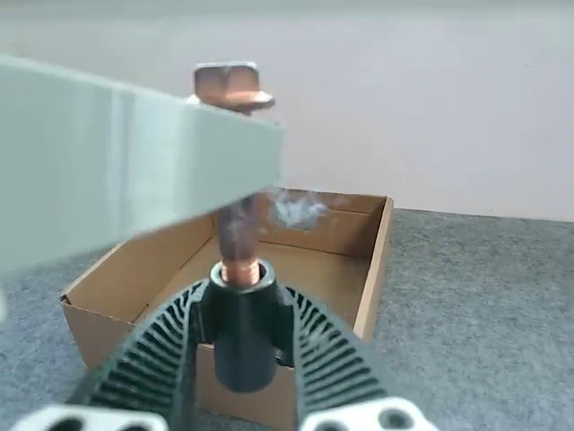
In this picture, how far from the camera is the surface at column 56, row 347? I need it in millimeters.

297 millimeters.

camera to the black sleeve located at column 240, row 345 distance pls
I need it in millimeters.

114 millimeters.

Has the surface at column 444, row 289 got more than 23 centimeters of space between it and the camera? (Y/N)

Y.

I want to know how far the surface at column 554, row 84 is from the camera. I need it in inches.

13.8 inches.

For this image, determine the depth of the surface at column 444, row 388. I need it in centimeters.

25.5 centimeters.

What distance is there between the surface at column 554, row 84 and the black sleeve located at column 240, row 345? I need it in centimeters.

37.3 centimeters.

